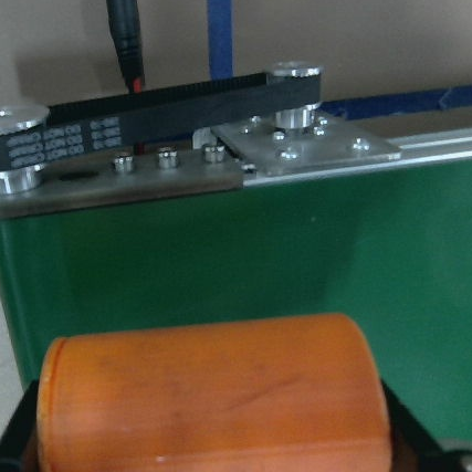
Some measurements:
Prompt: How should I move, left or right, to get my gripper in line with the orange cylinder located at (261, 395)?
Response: To grasp the orange cylinder located at (261, 395), the jaws have to slide right.

